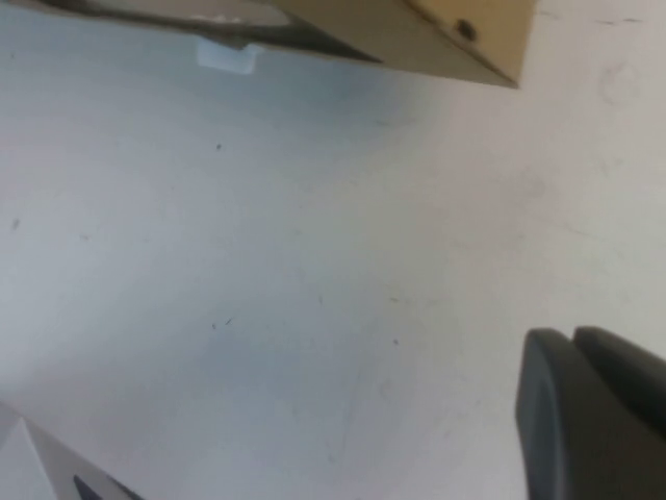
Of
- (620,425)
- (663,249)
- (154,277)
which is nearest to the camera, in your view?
(620,425)

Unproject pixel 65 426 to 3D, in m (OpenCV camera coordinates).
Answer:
(-0.180, 0.118, 0.439)

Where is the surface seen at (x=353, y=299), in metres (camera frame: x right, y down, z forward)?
(0.017, 0.025, 0.370)

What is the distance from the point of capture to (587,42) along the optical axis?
0.341m

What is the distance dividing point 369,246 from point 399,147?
61mm

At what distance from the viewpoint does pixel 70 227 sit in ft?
1.515

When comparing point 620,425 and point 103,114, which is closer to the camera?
point 620,425

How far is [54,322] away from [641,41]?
0.413 metres

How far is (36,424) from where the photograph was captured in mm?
449

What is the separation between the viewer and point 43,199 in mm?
476

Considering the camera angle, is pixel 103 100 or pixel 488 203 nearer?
pixel 488 203

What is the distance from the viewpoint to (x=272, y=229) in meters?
0.398

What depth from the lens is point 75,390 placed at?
0.440m

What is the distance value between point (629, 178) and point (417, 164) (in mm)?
111

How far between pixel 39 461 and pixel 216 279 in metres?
0.173

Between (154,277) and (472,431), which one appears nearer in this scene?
(472,431)

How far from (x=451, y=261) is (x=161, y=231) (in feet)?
0.654

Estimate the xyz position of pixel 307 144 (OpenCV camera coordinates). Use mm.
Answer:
(-11, -71, 397)

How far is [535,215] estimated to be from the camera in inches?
13.38

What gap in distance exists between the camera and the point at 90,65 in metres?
0.477

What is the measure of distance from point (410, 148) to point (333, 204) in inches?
2.24

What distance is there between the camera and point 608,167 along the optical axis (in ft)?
1.081

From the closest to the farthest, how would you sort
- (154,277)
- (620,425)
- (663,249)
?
(620,425) → (663,249) → (154,277)
